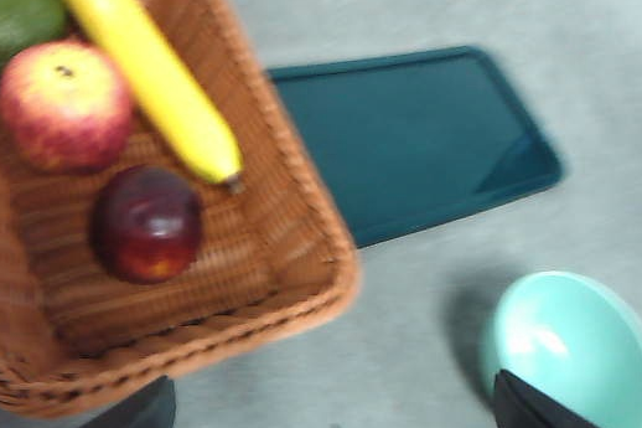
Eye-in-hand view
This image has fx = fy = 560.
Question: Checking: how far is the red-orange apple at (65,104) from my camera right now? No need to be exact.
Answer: About 30 centimeters from the camera.

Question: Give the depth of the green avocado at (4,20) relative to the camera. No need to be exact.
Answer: Its depth is about 32 centimeters.

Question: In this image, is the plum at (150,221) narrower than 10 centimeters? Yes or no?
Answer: yes

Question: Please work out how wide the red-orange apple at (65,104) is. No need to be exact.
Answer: I'd put it at 7 centimeters.

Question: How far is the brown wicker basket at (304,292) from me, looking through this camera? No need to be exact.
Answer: Approximately 33 centimeters.

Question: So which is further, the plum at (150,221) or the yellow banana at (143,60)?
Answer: The yellow banana is farther.

